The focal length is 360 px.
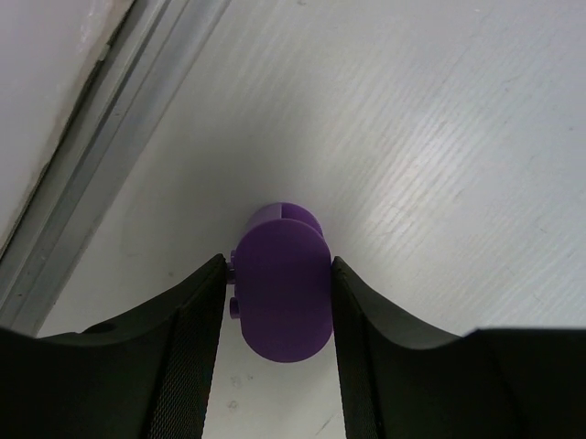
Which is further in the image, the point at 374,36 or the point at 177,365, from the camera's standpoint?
the point at 374,36

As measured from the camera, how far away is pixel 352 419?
0.104 metres

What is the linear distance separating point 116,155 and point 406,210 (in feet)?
0.443

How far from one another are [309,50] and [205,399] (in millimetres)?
141

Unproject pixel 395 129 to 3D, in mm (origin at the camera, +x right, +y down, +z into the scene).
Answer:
(45, -42, 159)

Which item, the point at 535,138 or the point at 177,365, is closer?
the point at 177,365

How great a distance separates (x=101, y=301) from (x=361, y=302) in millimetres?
139

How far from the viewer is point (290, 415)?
195 millimetres

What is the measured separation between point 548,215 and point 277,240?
0.434 feet

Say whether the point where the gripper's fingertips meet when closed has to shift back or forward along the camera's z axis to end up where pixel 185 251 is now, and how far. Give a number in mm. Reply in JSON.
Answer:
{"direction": "forward", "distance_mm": 21}

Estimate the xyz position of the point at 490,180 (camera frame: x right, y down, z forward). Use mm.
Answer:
(91, -21, 165)

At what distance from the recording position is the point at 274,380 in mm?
189

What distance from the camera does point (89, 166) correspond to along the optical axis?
161 mm

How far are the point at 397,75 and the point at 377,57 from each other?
0.038 ft

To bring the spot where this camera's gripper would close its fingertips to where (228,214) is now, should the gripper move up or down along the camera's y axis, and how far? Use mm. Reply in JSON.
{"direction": "up", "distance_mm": 21}

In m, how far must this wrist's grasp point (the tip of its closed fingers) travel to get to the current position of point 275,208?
0.024

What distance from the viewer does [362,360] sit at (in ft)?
0.291

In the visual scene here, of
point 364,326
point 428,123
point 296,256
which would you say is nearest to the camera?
point 364,326

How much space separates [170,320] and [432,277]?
0.134 metres

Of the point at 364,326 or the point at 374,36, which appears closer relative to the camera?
the point at 364,326

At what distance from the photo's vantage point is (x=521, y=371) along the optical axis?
3.4 cm

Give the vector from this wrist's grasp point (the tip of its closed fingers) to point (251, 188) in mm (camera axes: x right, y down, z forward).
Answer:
(-13, -33, 15)

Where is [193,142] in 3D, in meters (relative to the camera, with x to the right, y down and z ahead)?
(-0.044, -0.037, 0.159)

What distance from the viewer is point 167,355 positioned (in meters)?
0.083

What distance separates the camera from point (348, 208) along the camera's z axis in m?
0.167

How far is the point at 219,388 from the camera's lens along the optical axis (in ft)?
0.623

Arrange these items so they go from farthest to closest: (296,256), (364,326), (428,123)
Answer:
(428,123) → (296,256) → (364,326)
